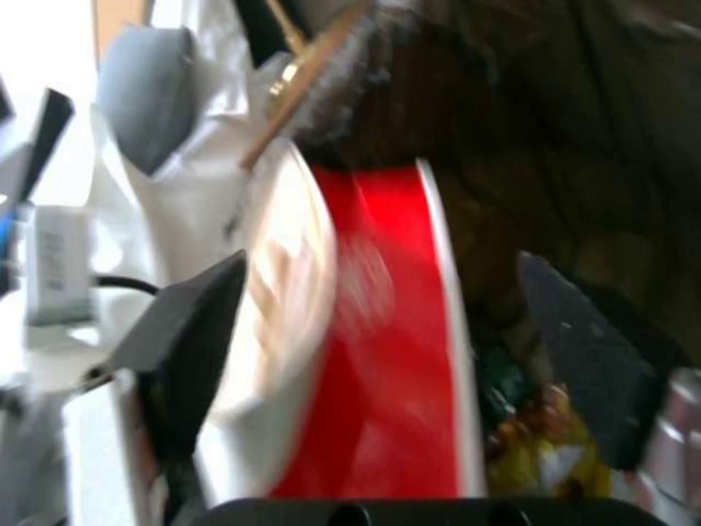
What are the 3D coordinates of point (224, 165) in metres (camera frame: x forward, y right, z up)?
(0.661, -0.236, 0.140)

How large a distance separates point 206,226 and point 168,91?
197mm

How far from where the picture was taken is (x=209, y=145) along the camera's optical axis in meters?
0.65

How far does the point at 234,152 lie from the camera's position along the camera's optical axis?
67.0 cm

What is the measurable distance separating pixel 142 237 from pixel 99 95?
23.0 centimetres

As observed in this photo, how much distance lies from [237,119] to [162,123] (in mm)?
135

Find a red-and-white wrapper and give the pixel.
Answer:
(394,329)

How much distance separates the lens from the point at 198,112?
0.67 m

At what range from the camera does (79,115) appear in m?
0.50

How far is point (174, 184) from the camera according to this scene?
2.052ft

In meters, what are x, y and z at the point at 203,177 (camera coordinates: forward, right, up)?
(0.644, -0.268, 0.120)

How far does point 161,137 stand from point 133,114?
0.06 meters

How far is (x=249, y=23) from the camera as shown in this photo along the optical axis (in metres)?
0.79

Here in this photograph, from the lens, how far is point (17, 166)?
0.55 metres

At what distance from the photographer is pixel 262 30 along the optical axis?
2.603ft
